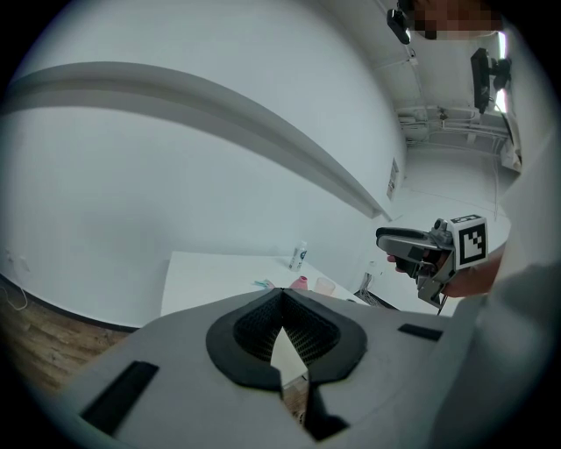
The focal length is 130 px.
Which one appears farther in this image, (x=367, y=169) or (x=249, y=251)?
(x=367, y=169)

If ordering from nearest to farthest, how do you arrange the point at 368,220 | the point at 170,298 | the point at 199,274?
the point at 170,298 < the point at 199,274 < the point at 368,220

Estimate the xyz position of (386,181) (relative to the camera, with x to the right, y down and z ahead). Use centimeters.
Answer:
(137.3, -56.0, 143.7)

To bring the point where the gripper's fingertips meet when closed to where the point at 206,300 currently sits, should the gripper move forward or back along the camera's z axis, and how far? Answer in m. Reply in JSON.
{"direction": "forward", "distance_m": 0.236}

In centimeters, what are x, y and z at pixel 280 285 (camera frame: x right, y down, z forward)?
(-0.3, 27.3, 56.0)

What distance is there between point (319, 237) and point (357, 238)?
0.832 m

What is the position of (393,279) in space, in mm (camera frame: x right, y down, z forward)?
(2043, 1008, 1907)

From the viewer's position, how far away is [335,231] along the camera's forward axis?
1.266m

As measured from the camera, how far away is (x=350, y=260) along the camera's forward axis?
1.683 m

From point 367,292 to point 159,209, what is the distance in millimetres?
3168

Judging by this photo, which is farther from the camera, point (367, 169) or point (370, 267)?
point (370, 267)

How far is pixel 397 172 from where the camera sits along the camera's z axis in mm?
1773

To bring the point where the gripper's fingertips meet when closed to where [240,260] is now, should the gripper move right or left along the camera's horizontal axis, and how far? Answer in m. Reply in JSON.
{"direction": "left", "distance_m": 0.223}

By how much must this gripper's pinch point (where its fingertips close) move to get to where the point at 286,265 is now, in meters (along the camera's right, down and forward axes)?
(0.020, 0.196, 0.677)

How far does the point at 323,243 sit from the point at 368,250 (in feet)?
4.609

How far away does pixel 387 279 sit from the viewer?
1.980 meters

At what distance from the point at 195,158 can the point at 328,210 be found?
101.9cm

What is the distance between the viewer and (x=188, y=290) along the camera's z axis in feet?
1.146

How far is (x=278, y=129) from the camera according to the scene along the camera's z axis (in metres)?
0.623

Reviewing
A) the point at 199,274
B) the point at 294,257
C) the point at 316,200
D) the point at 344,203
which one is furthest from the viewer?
the point at 344,203

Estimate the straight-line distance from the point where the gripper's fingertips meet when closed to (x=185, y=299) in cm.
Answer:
39.4

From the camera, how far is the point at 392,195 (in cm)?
179.0

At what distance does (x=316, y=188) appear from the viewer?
96.7 cm

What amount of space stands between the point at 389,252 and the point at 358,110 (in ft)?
4.131

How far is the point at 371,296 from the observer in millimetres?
2111

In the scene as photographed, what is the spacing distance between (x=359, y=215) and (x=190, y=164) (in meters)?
1.704

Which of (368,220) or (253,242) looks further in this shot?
(368,220)
